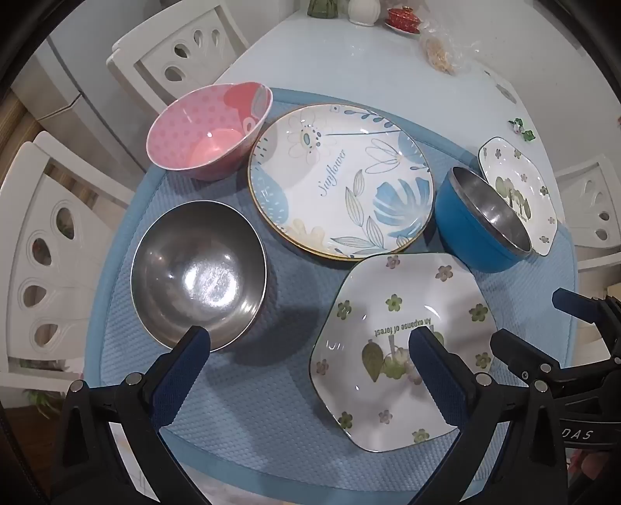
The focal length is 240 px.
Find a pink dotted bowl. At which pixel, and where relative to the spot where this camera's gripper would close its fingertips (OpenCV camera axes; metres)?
(205,132), offset (-0.135, -0.204, 0.133)

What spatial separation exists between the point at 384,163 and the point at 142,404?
1.031 feet

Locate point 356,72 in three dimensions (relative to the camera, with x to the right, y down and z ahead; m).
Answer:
(0.090, -0.347, 0.335)

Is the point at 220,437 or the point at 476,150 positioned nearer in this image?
the point at 220,437

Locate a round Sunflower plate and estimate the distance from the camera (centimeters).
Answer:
[341,179], 26.4 centimeters

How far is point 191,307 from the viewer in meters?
0.222

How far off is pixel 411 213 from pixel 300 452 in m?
0.296

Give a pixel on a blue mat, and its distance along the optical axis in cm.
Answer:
(240,407), 19.9 cm

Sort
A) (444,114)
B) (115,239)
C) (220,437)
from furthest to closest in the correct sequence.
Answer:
(444,114), (115,239), (220,437)

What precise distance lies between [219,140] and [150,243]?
0.528ft

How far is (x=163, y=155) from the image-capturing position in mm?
218

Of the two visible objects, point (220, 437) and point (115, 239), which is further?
point (115, 239)

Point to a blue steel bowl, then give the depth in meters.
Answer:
[481,221], 0.162 meters

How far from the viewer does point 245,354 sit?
215 mm

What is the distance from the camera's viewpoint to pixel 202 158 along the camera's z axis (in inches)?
10.32

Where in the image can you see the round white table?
[349, 54]

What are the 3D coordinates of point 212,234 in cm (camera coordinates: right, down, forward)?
(-9.5, -2.5, 22.4)

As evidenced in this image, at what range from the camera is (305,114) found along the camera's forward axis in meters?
0.269

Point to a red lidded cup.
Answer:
(404, 18)

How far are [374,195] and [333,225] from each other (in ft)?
0.209

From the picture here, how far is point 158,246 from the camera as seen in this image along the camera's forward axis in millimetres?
208

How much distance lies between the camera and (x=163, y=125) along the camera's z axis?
0.214 meters

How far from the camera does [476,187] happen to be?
0.682 feet
